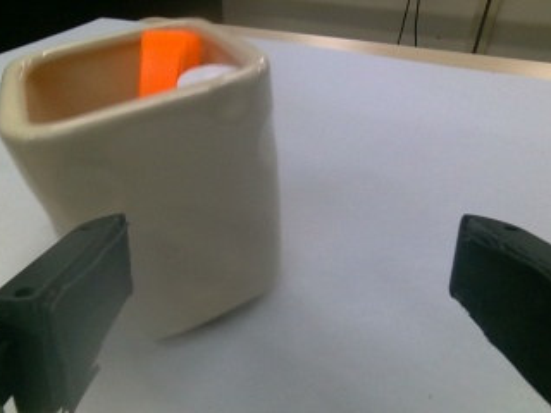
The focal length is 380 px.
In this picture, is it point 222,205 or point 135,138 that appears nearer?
point 135,138

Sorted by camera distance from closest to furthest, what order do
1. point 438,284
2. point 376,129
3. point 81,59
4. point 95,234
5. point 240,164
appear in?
point 95,234 → point 240,164 → point 81,59 → point 438,284 → point 376,129

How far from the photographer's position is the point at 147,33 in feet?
0.489

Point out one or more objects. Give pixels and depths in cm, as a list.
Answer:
- holder (150, 190): 11.1 cm
- orange marker (166, 61): 14.5 cm

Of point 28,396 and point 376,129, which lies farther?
point 376,129

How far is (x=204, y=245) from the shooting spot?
0.440 ft

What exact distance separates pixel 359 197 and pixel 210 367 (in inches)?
5.13

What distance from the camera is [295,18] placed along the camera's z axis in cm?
158.6

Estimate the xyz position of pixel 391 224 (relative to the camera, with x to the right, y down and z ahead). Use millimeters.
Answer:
(64, 10, 211)

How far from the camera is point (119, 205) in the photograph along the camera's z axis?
109mm

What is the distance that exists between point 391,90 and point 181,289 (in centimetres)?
27.7

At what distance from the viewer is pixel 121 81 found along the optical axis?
15.9 cm

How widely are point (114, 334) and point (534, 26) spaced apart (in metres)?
1.529

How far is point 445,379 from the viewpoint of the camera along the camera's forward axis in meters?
0.147

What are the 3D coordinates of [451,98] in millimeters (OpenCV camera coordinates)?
(148, -90, 321)

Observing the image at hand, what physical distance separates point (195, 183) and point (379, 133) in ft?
0.662

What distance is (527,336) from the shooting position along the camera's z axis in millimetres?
75

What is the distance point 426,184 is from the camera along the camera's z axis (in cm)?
23.6
